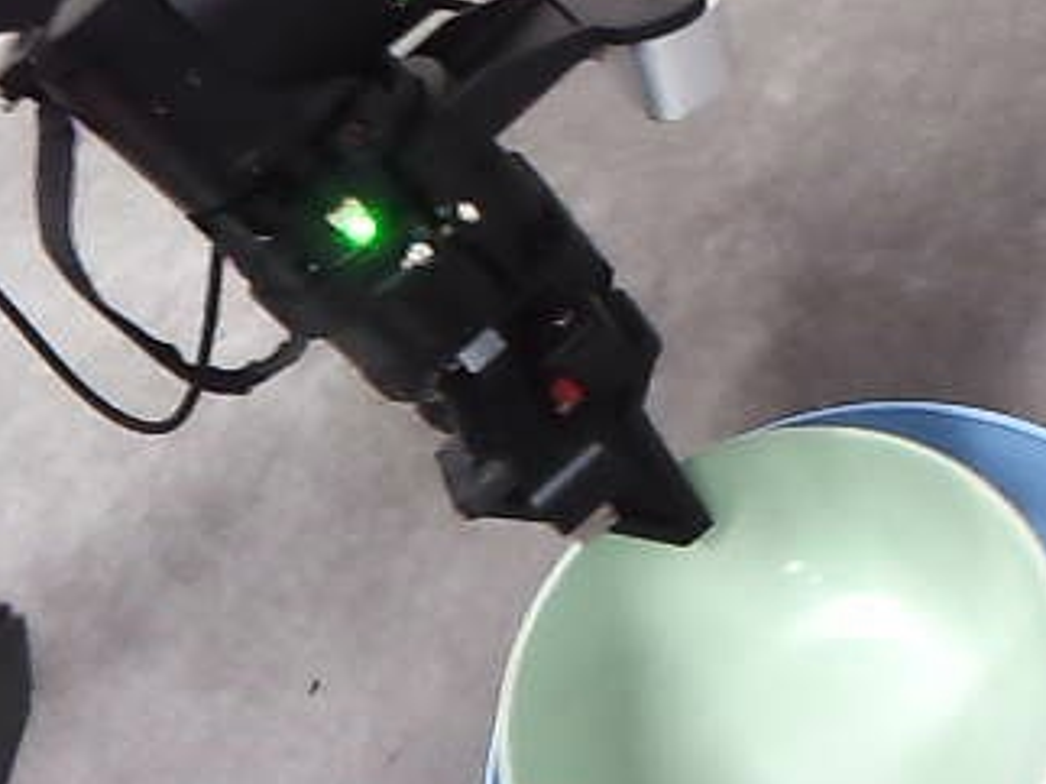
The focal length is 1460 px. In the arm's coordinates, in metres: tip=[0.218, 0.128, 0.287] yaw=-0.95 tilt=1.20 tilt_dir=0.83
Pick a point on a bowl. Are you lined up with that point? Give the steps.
Bowl: pixel (782, 707)
Spot straight below the gripper: below the picture
Gap right in the picture ≈ -0.054 m
Gap up in the picture ≈ 0.120 m
Picture right, in the arm's axes = (cos(yaw), sin(yaw)) = (cos(-0.95), sin(-0.95)) = (0.582, -0.813)
Picture up, in the arm's axes = (-sin(yaw), cos(yaw)) = (0.813, 0.582)
Move = gap right · picture right + gap up · picture up = -0.054 · (0.582, -0.813) + 0.120 · (0.813, 0.582) = (0.066, 0.114) m
Goal = tip + move = (0.218, 0.128) + (0.066, 0.114) = (0.284, 0.242) m
Length of the move = √(0.066² + 0.114²) = 0.132 m
Lined up (within 0.02 m)? 0.132 ≥ 0.02, so no
